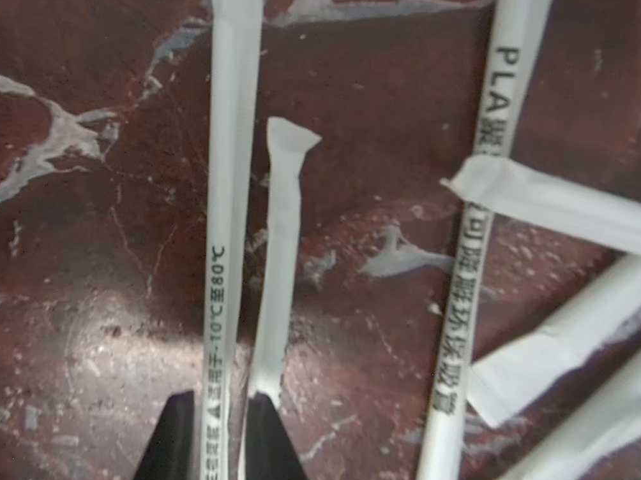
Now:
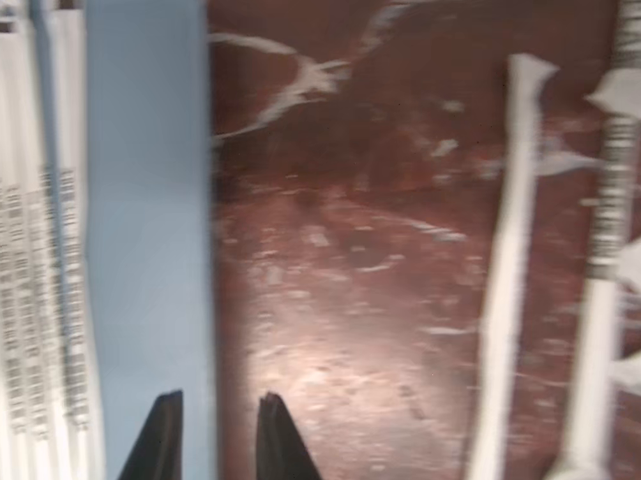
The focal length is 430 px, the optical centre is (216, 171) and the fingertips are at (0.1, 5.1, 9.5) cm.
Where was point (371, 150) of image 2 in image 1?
[159, 243]
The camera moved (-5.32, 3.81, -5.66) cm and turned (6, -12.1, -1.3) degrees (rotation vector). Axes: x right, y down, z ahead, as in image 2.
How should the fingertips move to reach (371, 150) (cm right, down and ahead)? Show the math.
In image 1: (159, 243)
Lens distortion: small
Corrected for the turn = (159, 243) rotated by (-6, 12.1, 1.3) degrees = (248, 290)
Disparity in y = 290 - 150 = 140 px
Pixels from centre = 290 - 171 = 119 px
Depth = (focal length * move down - pixels from centre * move ahead) / disparity = (430 * 3.81 - 119 * (-5.66)) / 140 = (1638.3 - (-673.54)) / 140 = 2311.84 / 140 = 16.5 cm
Right of the camera = (x - centre x) * depth / focal length = (371 - 216) * 16.5 / 430 = 5.9 cm
Down from the camera = (y - centre y) * depth / focal length = (150 - 171) * 16.5 / 430 = -0.8 cm
Offset = (right, down, depth) - fingertips = (5.9, -0.8, 16.5) - (0.1, 5.1, 9.5) = (5.8, -5.9, 7.0) cm
Between the fingers? no
